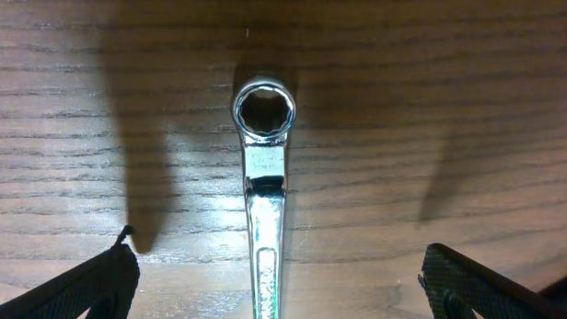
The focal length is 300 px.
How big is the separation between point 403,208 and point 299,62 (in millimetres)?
61

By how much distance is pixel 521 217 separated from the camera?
10.8 cm

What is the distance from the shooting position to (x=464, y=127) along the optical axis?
0.088 m

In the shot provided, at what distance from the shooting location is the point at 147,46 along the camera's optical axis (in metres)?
0.069

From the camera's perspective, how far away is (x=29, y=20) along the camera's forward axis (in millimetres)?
65

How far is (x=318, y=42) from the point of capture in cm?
7.3

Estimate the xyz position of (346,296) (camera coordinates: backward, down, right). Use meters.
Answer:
(-0.123, 0.056, 0.026)

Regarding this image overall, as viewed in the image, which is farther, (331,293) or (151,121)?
(331,293)

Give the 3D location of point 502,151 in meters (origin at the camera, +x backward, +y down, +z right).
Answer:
(-0.093, -0.003, 0.068)

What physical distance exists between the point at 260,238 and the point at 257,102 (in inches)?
1.52

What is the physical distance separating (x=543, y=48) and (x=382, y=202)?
5.9 centimetres

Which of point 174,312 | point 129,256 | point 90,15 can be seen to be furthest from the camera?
point 174,312

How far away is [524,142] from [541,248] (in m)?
0.055

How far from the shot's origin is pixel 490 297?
0.068 metres

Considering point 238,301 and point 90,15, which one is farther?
point 238,301

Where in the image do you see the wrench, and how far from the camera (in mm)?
[263,180], 77 mm

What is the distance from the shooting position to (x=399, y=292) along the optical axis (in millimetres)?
125

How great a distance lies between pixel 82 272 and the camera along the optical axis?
2.74 inches
